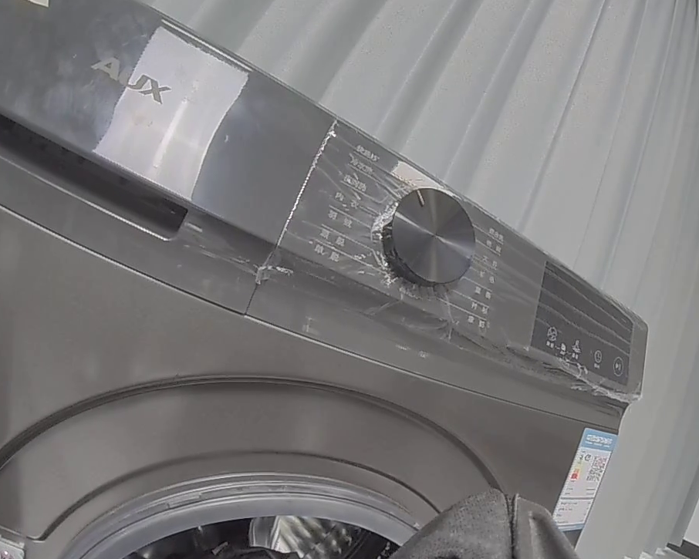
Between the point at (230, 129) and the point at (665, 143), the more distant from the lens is the point at (665, 143).
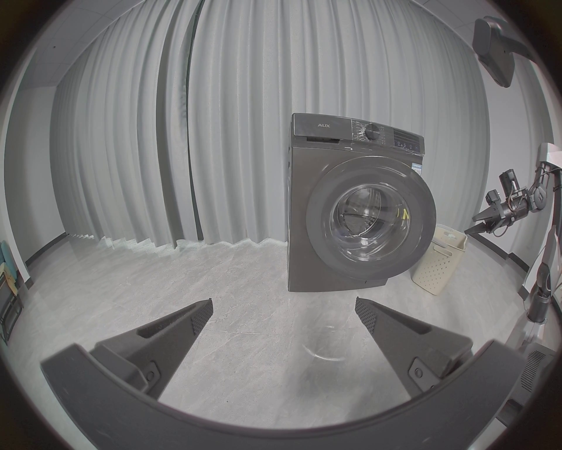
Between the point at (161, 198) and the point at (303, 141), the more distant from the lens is the point at (161, 198).
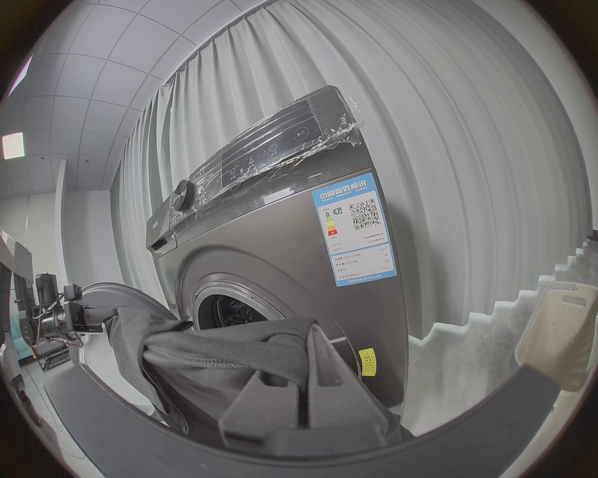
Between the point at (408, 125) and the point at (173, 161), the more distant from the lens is the point at (173, 161).
